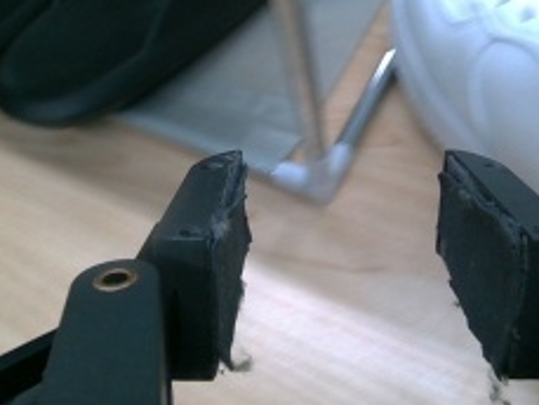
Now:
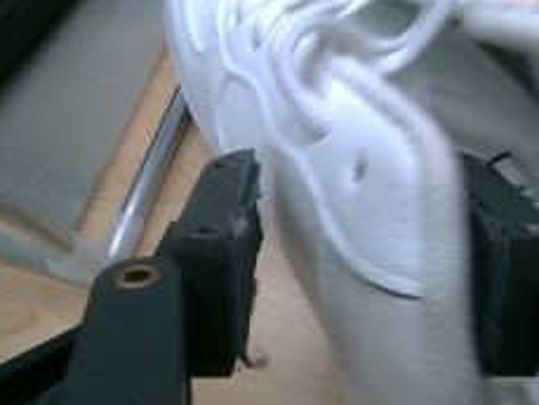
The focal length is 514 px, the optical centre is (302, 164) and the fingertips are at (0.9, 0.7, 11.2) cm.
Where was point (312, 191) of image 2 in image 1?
out of view
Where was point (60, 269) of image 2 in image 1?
[280, 180]
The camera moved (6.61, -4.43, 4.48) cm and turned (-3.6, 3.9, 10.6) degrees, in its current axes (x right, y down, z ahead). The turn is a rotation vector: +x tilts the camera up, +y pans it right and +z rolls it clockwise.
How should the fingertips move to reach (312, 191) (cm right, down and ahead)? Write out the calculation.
Same point in image 1: out of view, so can't triangulate
Estimated depth ≈ 9.5 cm
Right of the camera = (x − centre x) × depth / focal length = (312 − 302) × 9.5 / 514 = 0.2 cm
Down from the camera = (y − centre y) × depth / focal length = (191 − 164) × 9.5 / 514 = 0.5 cm
Offset = (right, down, depth) − fingertips = (0.2, 0.5, 9.5) − (0.9, 0.7, 11.2) = (-0.7, -0.2, -1.7) cm
Between the fingers? yes
